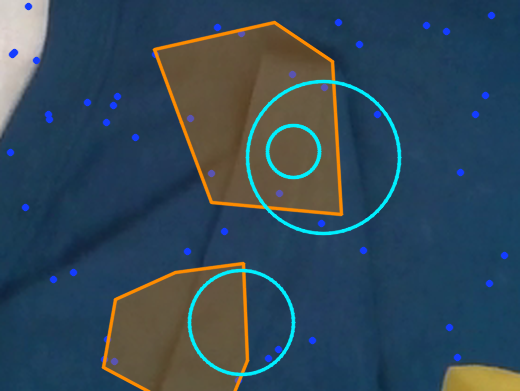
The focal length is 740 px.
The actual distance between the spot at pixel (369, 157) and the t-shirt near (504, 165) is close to 5 cm.
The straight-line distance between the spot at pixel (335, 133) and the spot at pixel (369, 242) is 4 cm.
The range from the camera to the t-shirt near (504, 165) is 27 cm.
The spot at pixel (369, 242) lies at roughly 27 cm from the camera.
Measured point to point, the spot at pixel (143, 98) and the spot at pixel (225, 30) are 4 cm apart.
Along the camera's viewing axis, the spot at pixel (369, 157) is 27 cm out.
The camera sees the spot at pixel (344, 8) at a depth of 27 cm.
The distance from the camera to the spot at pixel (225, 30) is 26 cm.
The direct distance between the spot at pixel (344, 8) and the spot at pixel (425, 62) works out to 4 cm.
